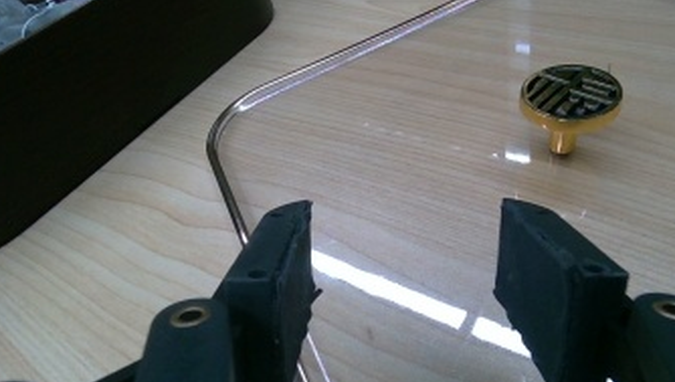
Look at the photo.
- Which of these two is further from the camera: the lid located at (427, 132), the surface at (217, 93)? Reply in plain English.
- The surface at (217, 93) is further away.
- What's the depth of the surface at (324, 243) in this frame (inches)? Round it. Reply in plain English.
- Estimated at 6 in.
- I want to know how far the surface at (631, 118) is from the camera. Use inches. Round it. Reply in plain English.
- Looks like 7 in.
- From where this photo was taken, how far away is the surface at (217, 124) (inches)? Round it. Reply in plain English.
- Roughly 9 in.
